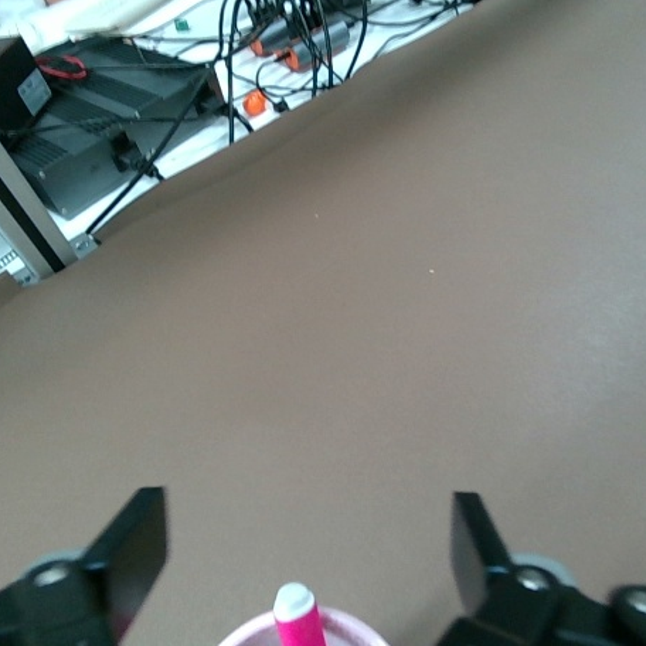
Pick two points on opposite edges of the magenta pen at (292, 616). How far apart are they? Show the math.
True span ≈ 1.7 cm
Edge pixels: (275, 620), (318, 611)
Apparent span = sqrt((318 - 275)^2 + (620 - 611)^2) = 44 px
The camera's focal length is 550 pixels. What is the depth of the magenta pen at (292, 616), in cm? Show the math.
Depth = focal length * true span / apparent span = 550 * 1.7 / 44 = 21.2 cm
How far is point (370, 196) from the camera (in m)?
0.535
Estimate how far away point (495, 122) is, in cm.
58.5
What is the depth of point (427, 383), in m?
0.390
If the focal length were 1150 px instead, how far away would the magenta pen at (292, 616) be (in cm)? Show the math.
Depth = focal length * true span / apparent span = 1150 * 1.7 / 44 = 44.4 cm
